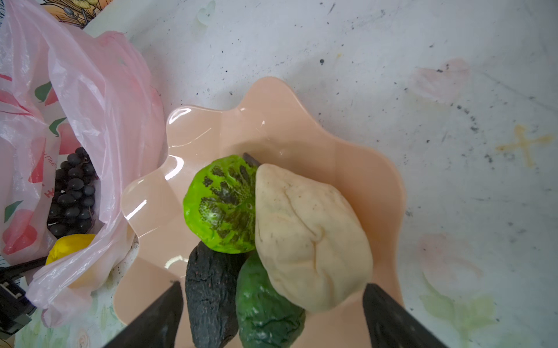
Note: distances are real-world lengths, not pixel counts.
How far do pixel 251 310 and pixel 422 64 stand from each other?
219 mm

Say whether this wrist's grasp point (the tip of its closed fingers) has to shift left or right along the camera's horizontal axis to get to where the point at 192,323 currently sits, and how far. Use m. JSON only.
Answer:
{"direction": "left", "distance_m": 0.066}

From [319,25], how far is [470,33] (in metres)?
0.12

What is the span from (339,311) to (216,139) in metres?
0.17

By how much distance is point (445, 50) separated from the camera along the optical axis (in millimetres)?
154

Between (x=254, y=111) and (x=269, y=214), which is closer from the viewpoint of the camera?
(x=269, y=214)

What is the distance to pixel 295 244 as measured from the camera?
0.10m

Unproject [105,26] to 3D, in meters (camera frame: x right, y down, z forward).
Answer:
(-0.343, -0.302, 0.400)

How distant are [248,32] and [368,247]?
261mm

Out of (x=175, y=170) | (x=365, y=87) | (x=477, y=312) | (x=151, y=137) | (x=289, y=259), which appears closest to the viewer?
(x=289, y=259)

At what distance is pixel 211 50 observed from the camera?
26.4 cm

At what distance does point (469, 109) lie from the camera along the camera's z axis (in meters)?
0.14

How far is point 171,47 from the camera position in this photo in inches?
11.84

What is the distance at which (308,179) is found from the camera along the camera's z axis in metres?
0.12

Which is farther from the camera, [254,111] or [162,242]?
[162,242]

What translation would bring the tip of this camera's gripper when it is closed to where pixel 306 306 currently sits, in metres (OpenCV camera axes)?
(0.018, 0.008, 0.004)

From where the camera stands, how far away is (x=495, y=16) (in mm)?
143

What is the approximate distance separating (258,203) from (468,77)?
0.18 meters

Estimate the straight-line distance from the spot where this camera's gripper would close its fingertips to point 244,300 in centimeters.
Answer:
5.0

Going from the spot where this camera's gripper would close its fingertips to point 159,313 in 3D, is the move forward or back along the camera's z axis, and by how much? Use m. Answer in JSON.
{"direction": "back", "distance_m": 0.020}

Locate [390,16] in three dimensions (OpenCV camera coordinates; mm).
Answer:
(104, -138, 173)

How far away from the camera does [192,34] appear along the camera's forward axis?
28.3 cm

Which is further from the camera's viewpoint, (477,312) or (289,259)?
(477,312)

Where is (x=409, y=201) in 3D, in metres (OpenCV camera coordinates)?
(0.107, 0.013, 0.153)

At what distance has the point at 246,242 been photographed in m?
0.14

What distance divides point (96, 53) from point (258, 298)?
276 millimetres

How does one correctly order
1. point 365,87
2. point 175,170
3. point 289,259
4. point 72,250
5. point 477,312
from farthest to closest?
point 72,250 > point 175,170 > point 365,87 > point 477,312 > point 289,259
